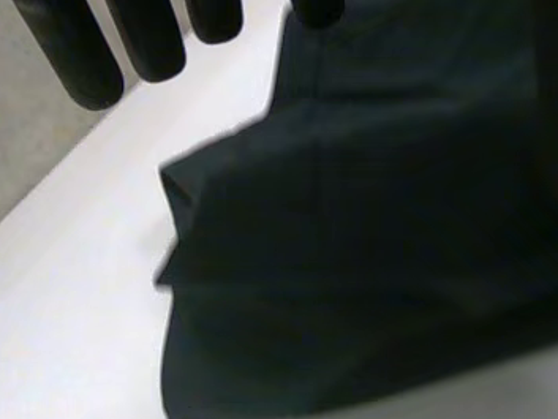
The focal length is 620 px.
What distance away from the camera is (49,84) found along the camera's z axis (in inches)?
21.97

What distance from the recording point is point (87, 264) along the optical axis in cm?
37.6

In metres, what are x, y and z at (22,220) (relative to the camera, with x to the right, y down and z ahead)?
(-0.211, 0.009, 0.520)

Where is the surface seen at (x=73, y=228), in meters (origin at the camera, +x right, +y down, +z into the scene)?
(-0.141, 0.013, 0.432)

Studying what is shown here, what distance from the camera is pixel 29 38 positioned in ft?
1.78

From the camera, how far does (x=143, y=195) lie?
0.40 meters

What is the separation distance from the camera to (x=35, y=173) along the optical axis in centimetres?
56.5

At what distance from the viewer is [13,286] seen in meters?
0.43

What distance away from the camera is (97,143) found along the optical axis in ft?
1.77

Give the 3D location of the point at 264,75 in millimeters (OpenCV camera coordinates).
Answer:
(-9, -89, 407)

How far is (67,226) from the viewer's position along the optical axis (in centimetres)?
44.1

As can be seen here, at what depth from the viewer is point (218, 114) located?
412 mm
